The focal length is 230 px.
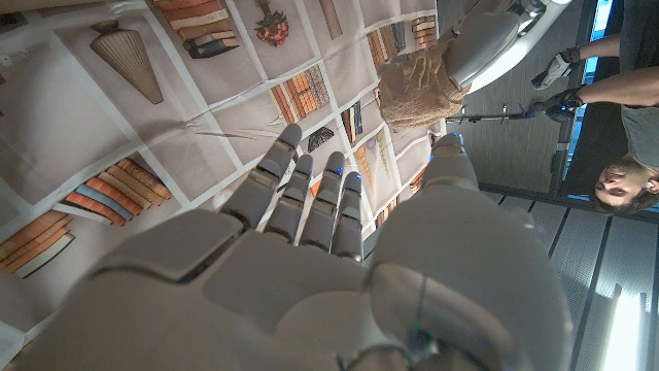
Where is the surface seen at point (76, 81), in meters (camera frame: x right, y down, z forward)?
(-0.453, -0.181, 0.403)

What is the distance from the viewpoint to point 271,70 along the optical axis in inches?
24.01

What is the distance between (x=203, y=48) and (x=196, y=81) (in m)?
0.067

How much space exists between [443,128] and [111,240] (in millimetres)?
1276

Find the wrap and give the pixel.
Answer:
[417, 87]

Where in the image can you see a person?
(631, 133)

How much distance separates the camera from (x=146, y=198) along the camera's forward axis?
0.491m

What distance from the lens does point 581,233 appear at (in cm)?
149.7

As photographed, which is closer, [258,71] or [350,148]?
[258,71]

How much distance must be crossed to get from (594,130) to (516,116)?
0.414 meters

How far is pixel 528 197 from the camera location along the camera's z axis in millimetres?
1842

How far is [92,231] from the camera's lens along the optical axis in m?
0.465

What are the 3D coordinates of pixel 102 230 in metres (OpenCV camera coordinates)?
(-0.478, 0.070, 0.473)

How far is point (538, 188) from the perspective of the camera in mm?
1789

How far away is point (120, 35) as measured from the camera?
1.372 feet

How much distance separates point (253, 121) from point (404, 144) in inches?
25.94

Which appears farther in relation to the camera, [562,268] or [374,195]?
[562,268]

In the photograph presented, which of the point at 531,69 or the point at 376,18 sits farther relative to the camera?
the point at 531,69

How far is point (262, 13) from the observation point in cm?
57.0
